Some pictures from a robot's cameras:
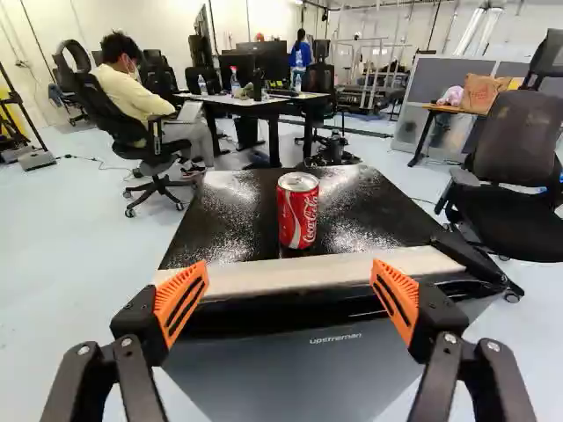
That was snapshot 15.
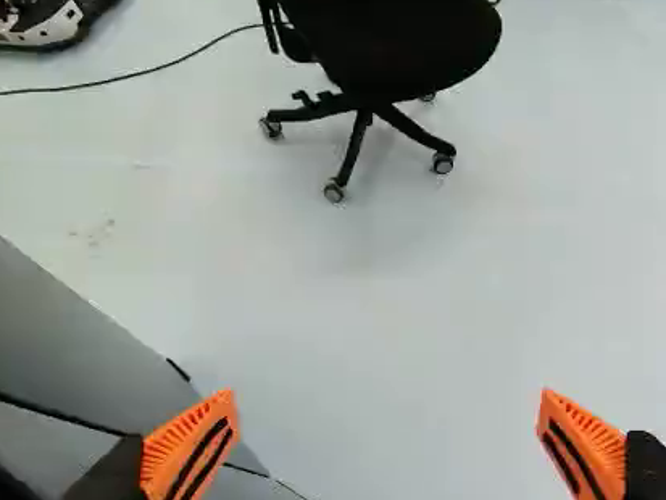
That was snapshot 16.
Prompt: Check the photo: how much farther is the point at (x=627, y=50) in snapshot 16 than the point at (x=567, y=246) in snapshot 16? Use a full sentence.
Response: The range offset of the point at (x=627, y=50) in snapshot 16 beyond the point at (x=567, y=246) in snapshot 16 is 576 mm.

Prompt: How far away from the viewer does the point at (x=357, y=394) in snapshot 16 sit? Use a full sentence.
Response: Along the camera's viewing axis, the point at (x=357, y=394) in snapshot 16 is 899 mm out.

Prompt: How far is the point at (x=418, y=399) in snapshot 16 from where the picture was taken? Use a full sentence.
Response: The distance from the camera to the point at (x=418, y=399) in snapshot 16 is 875 mm.

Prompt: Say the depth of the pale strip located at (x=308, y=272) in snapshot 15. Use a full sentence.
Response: The pale strip located at (x=308, y=272) in snapshot 15 has a depth from the camera of 275 mm.

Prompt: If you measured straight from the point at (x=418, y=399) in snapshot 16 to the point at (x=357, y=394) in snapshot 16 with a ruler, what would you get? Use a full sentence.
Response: Between the point at (x=418, y=399) in snapshot 16 and the point at (x=357, y=394) in snapshot 16, the distance is 151 mm.

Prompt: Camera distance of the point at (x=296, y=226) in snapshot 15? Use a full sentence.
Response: The distance from the camera to the point at (x=296, y=226) in snapshot 15 is 289 mm.

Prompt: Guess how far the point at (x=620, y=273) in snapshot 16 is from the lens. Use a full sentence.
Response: The camera depth at the point at (x=620, y=273) in snapshot 16 is 1029 mm.

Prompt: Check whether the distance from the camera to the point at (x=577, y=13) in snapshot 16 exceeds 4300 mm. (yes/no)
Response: no

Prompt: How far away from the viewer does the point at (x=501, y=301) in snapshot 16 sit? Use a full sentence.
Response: The depth of the point at (x=501, y=301) in snapshot 16 is 1010 mm.

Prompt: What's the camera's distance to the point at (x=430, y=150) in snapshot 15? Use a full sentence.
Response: The distance between the camera and the point at (x=430, y=150) in snapshot 15 comes out to 2994 mm.

